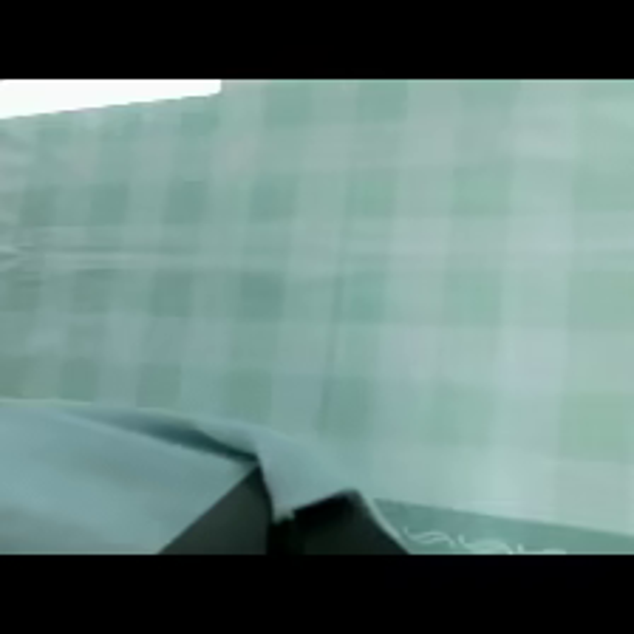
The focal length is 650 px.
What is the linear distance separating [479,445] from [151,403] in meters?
0.251

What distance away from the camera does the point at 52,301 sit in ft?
1.875

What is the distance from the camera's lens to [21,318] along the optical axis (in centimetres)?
58.0

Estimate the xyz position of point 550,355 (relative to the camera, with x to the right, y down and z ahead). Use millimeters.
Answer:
(174, 2, 410)

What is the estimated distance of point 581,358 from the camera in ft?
1.326

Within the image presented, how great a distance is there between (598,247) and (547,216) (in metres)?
0.037

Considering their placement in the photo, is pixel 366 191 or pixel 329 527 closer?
pixel 329 527

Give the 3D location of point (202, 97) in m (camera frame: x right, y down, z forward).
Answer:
(-0.061, -0.213, 0.544)

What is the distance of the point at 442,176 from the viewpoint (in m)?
0.456

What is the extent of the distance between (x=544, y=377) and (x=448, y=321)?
0.231 ft

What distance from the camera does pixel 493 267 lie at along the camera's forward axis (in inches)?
17.01

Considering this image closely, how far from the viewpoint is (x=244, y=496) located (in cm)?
16.2

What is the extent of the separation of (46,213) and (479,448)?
1.394 ft

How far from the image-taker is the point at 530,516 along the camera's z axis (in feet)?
1.295

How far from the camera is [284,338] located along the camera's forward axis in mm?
480

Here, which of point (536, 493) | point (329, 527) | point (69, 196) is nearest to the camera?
point (329, 527)

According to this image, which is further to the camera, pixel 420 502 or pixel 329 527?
pixel 420 502

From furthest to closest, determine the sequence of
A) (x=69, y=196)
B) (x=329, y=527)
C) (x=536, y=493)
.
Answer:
1. (x=69, y=196)
2. (x=536, y=493)
3. (x=329, y=527)

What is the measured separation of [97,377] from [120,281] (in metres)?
0.083

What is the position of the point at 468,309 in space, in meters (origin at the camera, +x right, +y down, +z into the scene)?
(0.129, -0.028, 0.433)

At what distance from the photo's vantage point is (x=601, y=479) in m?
0.386

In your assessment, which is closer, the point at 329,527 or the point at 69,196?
the point at 329,527

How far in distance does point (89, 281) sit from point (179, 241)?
9.2 cm
